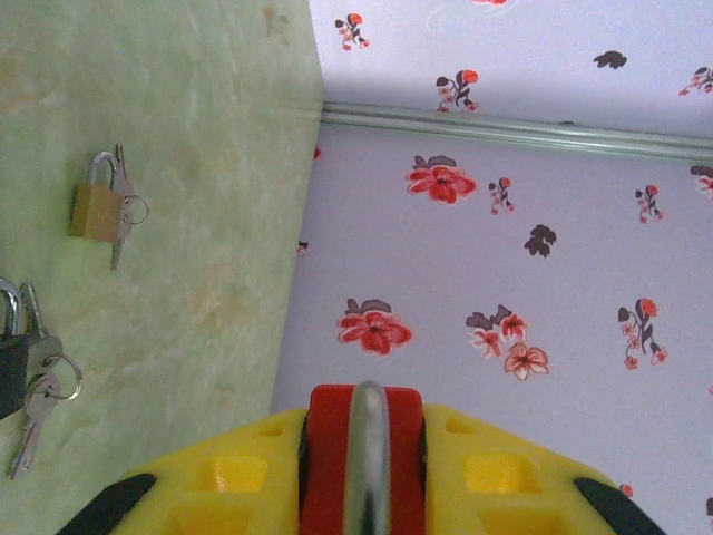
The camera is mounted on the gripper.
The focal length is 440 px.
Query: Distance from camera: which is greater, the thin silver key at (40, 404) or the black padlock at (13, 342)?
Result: The thin silver key.
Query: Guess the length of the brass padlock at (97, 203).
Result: Approx. 4.2 centimeters.
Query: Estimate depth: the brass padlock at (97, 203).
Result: Approx. 19.7 centimeters.
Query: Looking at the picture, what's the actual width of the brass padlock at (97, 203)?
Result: Approx. 2.2 centimeters.
